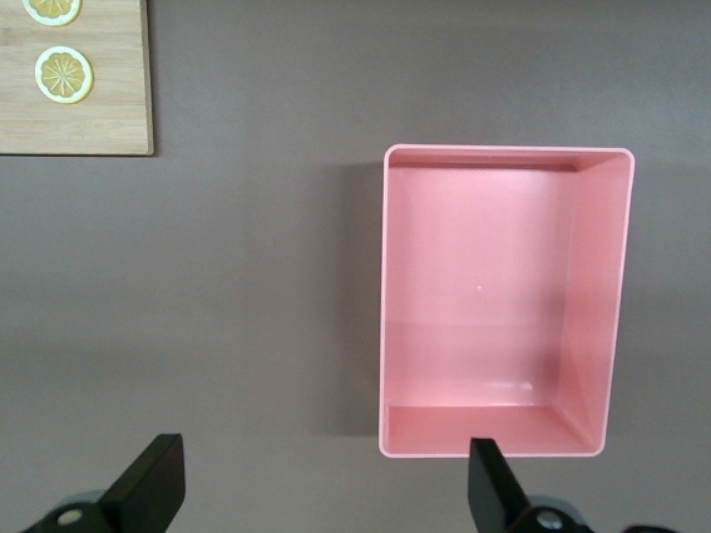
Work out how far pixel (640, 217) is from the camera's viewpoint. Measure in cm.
56.7 cm

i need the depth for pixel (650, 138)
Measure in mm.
552 mm

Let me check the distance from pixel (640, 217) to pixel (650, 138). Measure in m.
0.091 m

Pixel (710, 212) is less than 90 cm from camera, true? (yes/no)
Yes

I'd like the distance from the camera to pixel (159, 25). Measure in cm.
53.1 cm

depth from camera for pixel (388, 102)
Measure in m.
0.545 m

